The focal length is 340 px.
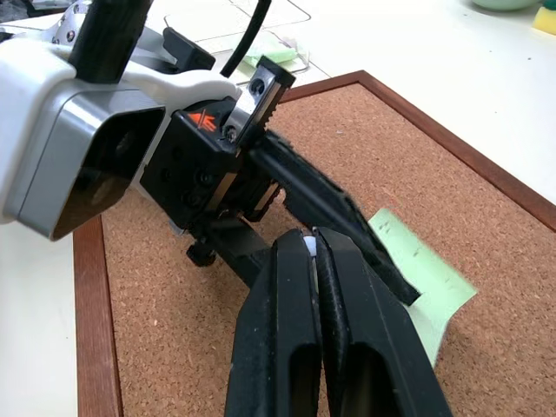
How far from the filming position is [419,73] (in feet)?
1.24

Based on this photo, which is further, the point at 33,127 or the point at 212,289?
the point at 212,289

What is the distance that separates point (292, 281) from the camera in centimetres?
6.9

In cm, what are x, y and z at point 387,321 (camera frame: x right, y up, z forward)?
(2.1, -2.1, 6.2)

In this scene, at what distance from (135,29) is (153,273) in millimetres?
148

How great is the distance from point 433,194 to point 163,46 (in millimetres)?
192

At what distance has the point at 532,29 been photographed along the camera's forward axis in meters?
0.45

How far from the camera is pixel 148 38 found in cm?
16.0

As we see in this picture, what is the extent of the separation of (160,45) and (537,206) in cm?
24.9

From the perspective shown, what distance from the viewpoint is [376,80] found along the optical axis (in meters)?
0.35

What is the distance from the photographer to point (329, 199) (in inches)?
5.11

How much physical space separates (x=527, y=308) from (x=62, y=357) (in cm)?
24.5

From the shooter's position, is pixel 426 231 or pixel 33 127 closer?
pixel 33 127

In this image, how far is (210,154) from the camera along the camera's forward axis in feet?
0.39

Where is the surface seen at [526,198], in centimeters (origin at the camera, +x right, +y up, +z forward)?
(17.0, 0.7, 22.7)

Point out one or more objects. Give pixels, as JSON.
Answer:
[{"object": "pushpin", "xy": [307, 244]}]

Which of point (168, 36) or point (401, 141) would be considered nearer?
point (168, 36)

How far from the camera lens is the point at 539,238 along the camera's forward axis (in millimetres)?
206
